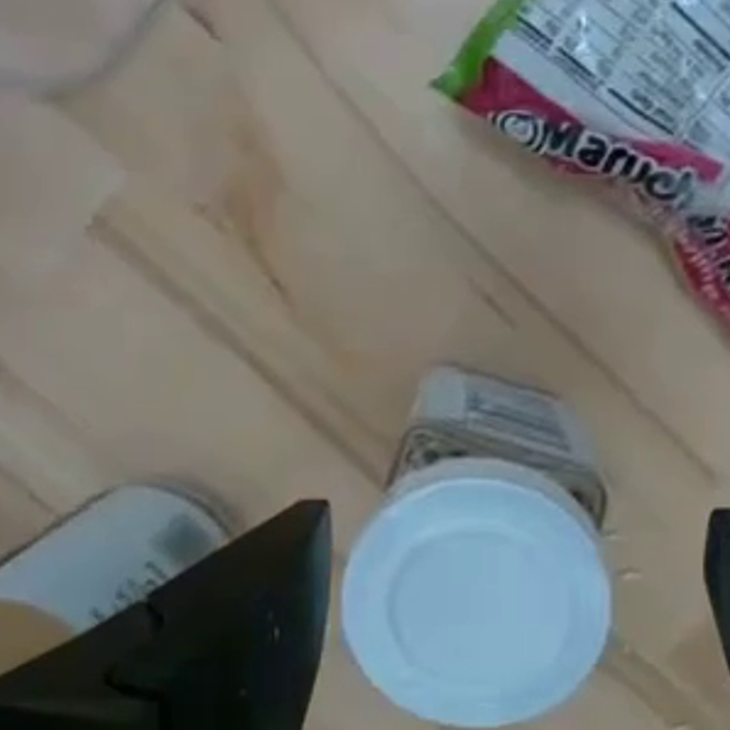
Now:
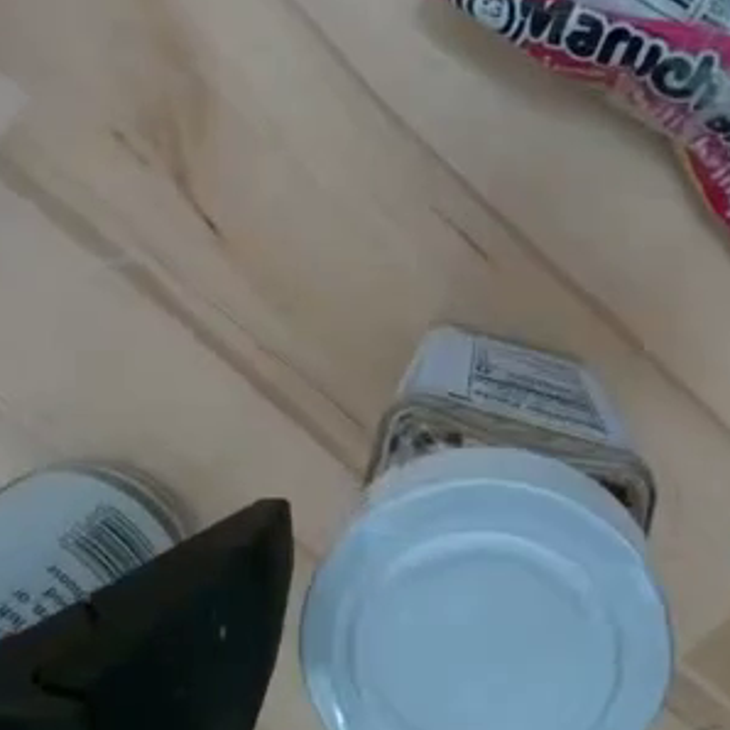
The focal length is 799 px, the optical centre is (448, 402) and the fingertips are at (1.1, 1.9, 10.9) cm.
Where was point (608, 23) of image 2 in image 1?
[611, 143]
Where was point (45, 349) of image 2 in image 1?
[125, 380]
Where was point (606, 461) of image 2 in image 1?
[571, 473]
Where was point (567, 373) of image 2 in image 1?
[542, 406]
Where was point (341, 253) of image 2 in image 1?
[382, 309]
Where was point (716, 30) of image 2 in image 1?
[694, 152]
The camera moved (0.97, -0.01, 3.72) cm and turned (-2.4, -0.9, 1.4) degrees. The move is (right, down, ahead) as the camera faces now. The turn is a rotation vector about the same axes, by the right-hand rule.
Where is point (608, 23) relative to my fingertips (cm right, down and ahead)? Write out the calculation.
Same point in image 1: (611, 143)
Lens distortion: small
With the camera's turn undone = (611, 143) rotated by (2.4, 0.9, -1.4) degrees = (620, 100)
Disparity in y = 100 - 23 = 77 px
Pixels from centre = 100 - 402 = -302 px
Depth = (focal length * move down - pixels from centre * move ahead) / disparity = (799 * (-0.01) - (-302) * 3.72) / 77 = (-7.99 - (-1123.44)) / 77 = 1115.45 / 77 = 14.5 cm
Right of the camera = (x - centre x) * depth / focal length = (608 - 448) * 14.5 / 799 = 2.9 cm
Down from the camera = (y - centre y) * depth / focal length = (23 - 402) * 14.5 / 799 = -6.9 cm
Offset = (right, down, depth) - fingertips = (2.9, -6.9, 14.5) - (1.1, 1.9, 10.9) = (1.8, -8.8, 3.6) cm
Is that point where the fingertips would close? no
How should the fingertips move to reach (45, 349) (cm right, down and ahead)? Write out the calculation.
Same point in image 1: (125, 380)
Lens distortion: small
With the camera's turn undone = (125, 380) rotated by (2.4, 0.9, -1.4) degrees = (138, 354)
Disparity in x = 138 - 45 = 93 px
Pixels from centre = 138 - 448 = -310 px
Depth = (focal length * move right - pixels from centre * move ahead) / disparity = (799 * 0.97 - (-310) * 3.72) / 93 = (775.03 - (-1153.2)) / 93 = 1928.23 / 93 = 20.7 cm
Right of the camera = (x - centre x) * depth / focal length = (45 - 448) * 20.7 / 799 = -10.4 cm
Down from the camera = (y - centre y) * depth / focal length = (349 - 402) * 20.7 / 799 = -1.4 cm
Offset = (right, down, depth) - fingertips = (-10.4, -1.4, 20.7) - (1.1, 1.9, 10.9) = (-11.5, -3.3, 9.8) cm
Is that point where the fingertips would close? no
